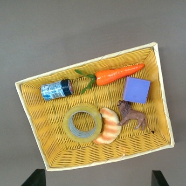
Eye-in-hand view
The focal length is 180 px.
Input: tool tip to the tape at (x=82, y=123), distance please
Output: 16.3 inches.
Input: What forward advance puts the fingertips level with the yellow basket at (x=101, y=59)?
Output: 12.4 inches.
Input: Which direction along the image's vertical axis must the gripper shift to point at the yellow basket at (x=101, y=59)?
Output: Up.
